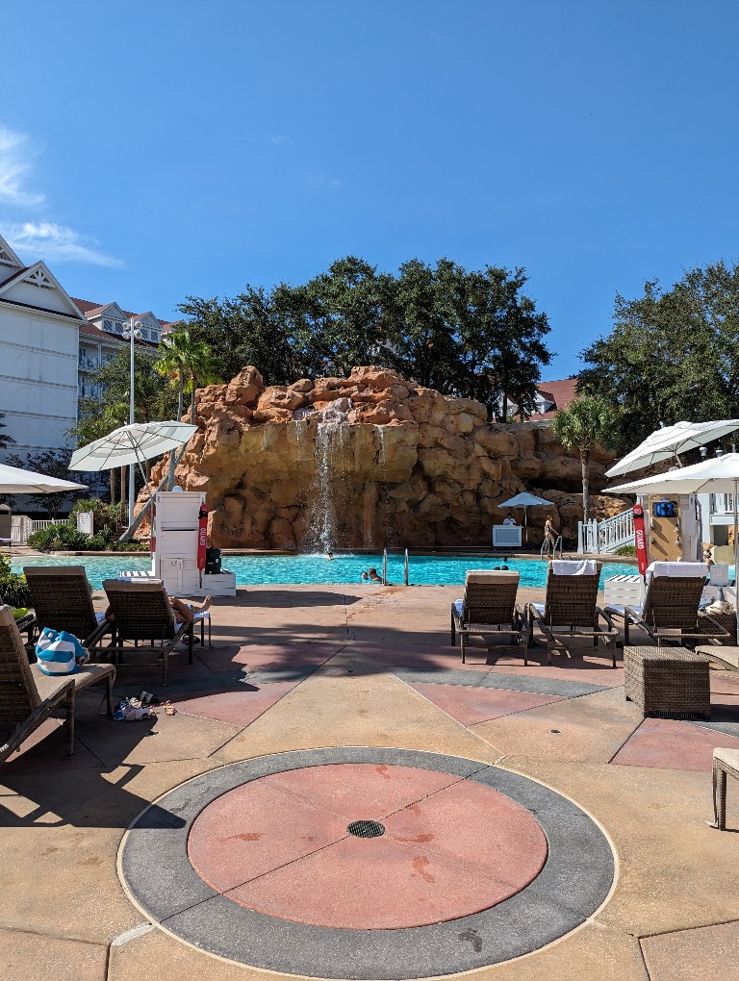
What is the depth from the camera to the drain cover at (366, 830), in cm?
369.5
